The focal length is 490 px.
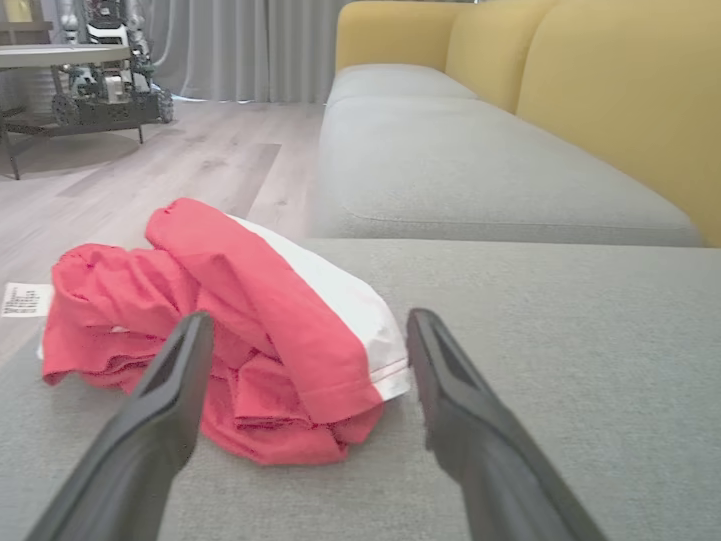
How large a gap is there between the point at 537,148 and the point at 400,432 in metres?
0.783

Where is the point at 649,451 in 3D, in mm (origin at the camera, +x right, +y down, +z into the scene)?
(158, 99, 289)

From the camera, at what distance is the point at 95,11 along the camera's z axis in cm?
213.0

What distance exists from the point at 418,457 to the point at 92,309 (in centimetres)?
20.5

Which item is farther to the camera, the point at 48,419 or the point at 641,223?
the point at 641,223

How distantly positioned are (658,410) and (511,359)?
0.285 ft

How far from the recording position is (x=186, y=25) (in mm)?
2964

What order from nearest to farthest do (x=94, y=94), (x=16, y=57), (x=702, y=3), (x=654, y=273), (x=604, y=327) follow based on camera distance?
(x=604, y=327) < (x=654, y=273) < (x=702, y=3) < (x=16, y=57) < (x=94, y=94)

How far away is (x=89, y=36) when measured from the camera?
216.0cm

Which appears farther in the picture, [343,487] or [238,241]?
[238,241]

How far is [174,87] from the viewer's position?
3.128 m

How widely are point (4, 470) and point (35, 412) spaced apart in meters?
0.044

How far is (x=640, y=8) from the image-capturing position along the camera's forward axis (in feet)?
3.228

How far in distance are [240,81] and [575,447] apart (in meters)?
3.278

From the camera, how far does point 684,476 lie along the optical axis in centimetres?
27.6

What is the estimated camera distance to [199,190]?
1.647m

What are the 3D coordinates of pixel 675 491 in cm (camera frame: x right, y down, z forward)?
(16.0, 11.3, 26.9)

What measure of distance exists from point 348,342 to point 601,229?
1.846 ft

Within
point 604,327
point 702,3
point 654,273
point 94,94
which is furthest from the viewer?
point 94,94

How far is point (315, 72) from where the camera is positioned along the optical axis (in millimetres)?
3137

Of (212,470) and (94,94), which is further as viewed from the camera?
(94,94)

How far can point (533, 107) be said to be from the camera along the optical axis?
1.403 meters

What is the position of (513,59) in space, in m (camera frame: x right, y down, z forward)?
(0.479, -0.668, 1.574)
